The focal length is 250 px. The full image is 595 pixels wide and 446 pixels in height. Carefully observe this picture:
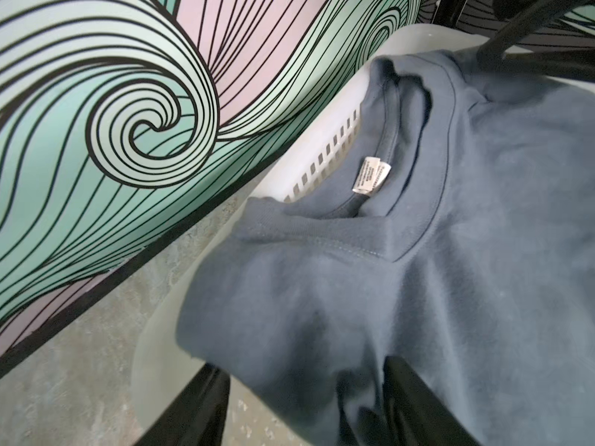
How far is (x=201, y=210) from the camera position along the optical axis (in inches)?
12.10

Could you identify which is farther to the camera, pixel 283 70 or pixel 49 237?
pixel 283 70

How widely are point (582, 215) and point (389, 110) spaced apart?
0.465 feet

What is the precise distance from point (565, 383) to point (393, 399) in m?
0.103

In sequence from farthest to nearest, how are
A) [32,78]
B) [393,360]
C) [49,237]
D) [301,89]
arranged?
[301,89]
[49,237]
[32,78]
[393,360]

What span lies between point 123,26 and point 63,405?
0.269 m

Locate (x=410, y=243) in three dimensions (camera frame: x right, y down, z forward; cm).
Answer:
(6.6, 1.1, 14.3)

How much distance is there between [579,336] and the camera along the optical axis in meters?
0.122

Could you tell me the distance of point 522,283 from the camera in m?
0.135

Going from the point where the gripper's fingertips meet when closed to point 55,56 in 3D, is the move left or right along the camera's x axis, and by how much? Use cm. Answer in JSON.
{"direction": "left", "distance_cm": 14.0}

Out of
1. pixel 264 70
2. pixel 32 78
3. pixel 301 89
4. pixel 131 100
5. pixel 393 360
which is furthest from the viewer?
pixel 301 89

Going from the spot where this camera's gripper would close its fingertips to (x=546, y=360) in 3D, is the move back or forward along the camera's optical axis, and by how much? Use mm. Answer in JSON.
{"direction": "forward", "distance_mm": 23}

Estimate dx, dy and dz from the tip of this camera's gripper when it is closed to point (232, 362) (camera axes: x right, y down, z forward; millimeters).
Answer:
(-30, 2, 7)

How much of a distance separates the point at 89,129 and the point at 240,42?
0.133m

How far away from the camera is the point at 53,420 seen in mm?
203

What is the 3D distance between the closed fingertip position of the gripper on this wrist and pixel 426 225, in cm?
10.6

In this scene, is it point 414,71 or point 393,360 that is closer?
point 393,360

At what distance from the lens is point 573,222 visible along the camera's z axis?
0.148m

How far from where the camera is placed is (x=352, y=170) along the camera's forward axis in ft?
0.637

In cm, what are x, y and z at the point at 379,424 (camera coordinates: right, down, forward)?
(3.1, 7.0, 9.1)

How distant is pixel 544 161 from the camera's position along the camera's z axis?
16.7 cm

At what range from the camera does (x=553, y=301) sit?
0.424ft

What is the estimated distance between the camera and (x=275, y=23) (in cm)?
23.1

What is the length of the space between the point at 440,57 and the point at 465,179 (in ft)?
0.355

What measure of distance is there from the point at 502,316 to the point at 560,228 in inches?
2.88

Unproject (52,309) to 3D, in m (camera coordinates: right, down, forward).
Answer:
(-0.230, 0.076, 0.243)

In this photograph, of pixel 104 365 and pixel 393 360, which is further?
pixel 104 365
